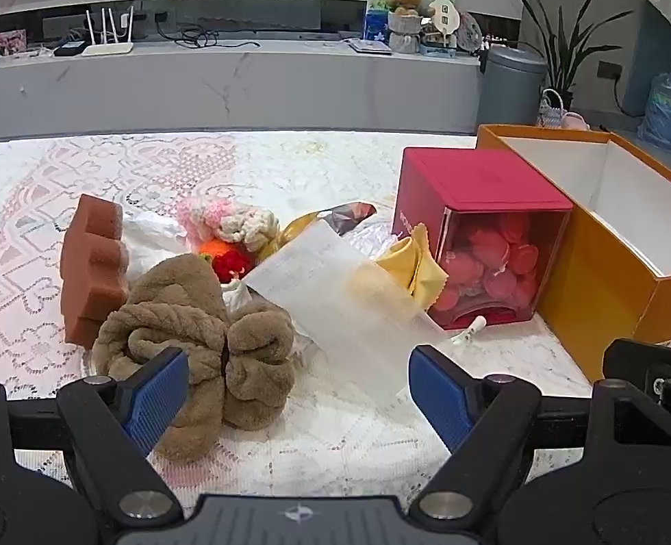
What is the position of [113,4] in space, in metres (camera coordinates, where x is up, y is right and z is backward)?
(1.076, -0.887, -1.711)

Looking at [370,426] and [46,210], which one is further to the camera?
[46,210]

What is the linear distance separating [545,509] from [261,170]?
22.58 inches

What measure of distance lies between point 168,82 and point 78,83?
361mm

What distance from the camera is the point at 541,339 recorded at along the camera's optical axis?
38.9 centimetres

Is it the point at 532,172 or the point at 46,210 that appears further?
the point at 46,210

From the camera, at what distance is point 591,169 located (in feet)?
1.808

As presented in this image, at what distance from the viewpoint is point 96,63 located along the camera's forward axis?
1.646 metres

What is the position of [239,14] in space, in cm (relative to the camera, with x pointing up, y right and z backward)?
(104.9, -38.0, -186.9)

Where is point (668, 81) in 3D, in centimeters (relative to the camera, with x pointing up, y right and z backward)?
(95.0, 175.7, -210.5)

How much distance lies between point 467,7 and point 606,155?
5.752 feet

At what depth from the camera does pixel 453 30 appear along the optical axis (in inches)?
75.54

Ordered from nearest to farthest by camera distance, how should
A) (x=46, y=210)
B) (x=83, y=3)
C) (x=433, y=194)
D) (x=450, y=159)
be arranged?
(x=433, y=194) → (x=450, y=159) → (x=46, y=210) → (x=83, y=3)

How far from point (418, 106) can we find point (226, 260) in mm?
1749

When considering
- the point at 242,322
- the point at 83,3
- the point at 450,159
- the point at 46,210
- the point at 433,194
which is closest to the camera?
the point at 242,322

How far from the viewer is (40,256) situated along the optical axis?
0.418 meters

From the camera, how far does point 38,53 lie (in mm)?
1687

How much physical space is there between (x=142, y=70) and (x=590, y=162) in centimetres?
166.2

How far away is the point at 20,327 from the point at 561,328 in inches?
16.89

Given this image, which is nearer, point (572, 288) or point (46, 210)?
point (572, 288)

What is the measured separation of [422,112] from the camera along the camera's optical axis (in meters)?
1.962

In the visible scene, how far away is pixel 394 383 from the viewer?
1.085 feet

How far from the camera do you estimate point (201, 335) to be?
0.274 meters
